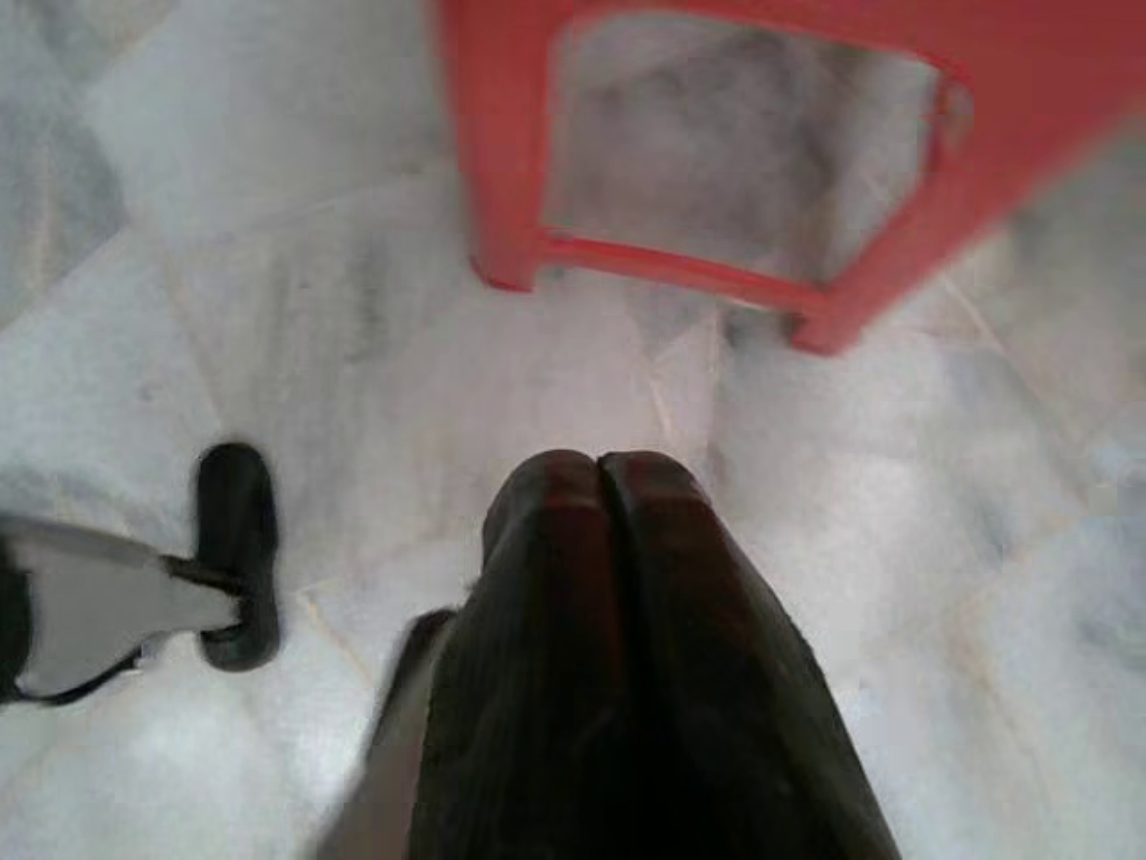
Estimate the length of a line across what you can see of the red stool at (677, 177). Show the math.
True span ~ 29.6 cm
Opposite edges: (466, 177), (1044, 177)
Span in pixels = 1044 - 466 = 578 px
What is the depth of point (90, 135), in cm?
65.6
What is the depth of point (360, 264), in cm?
64.8
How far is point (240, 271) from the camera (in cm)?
64.9
